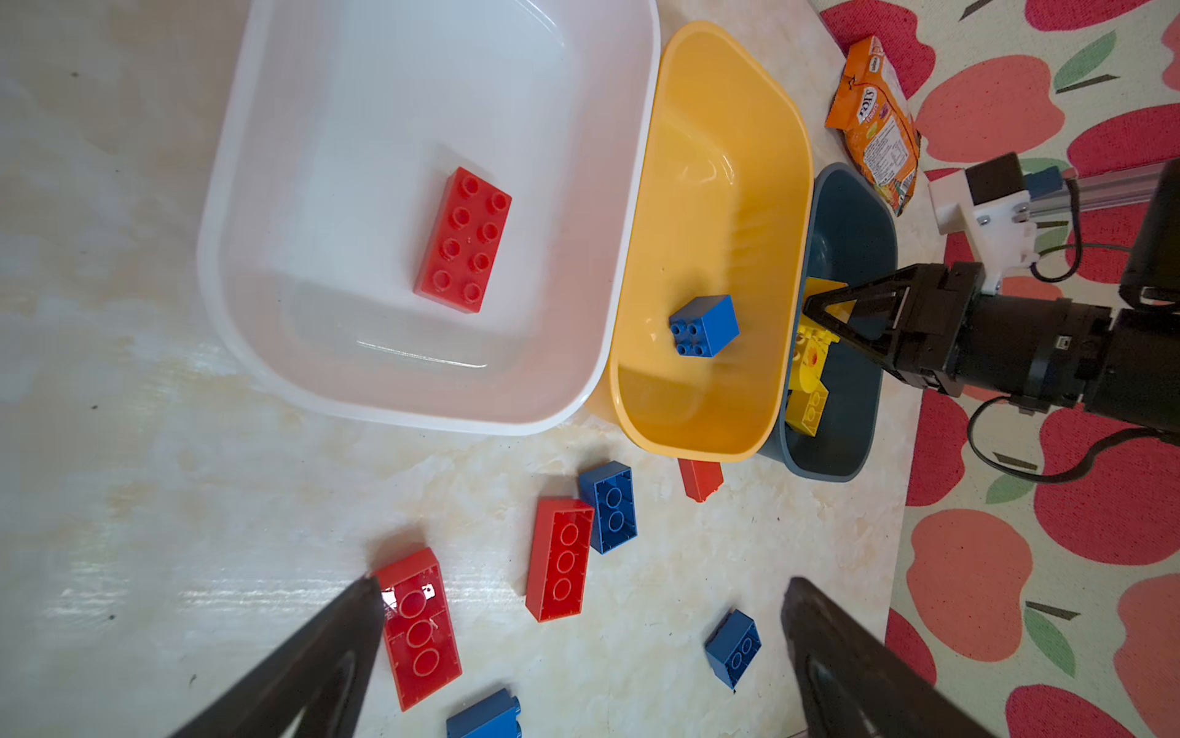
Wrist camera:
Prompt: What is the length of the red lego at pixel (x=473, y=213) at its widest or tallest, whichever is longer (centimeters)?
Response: Around 6.6 centimeters, longest side.

